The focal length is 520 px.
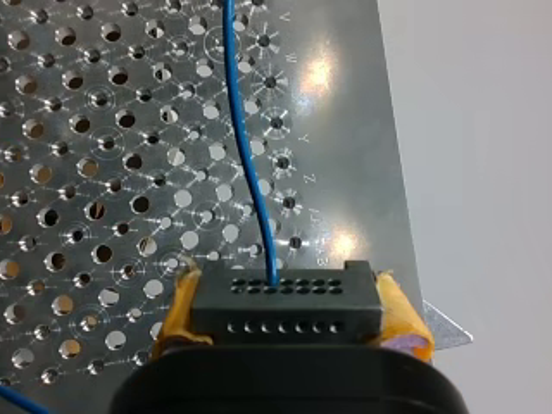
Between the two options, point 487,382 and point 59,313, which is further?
point 487,382

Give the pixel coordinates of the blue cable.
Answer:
(247, 156)

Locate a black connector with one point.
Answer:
[285,302]

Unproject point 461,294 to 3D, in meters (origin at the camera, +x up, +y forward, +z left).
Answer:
(-0.048, 0.288, -0.103)

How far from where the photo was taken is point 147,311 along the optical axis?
0.240 m

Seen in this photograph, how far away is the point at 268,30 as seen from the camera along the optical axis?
0.257 metres

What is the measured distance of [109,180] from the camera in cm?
24.0

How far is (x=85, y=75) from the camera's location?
0.787 ft

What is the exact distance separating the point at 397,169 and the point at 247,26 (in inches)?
4.06

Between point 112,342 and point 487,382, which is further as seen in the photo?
point 487,382

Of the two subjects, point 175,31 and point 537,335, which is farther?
point 537,335

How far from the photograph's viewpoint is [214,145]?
0.250 metres

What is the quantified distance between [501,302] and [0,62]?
281 millimetres

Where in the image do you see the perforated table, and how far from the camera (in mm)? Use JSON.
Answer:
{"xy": [40, 173], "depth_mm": 234}

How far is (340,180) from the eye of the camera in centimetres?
26.1

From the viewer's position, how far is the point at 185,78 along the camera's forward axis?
0.248 meters

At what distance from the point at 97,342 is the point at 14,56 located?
0.133 metres

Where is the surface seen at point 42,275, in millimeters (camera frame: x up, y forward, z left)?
(-30, 232, 104)

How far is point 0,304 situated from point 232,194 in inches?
4.45

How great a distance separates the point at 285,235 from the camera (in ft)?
0.834
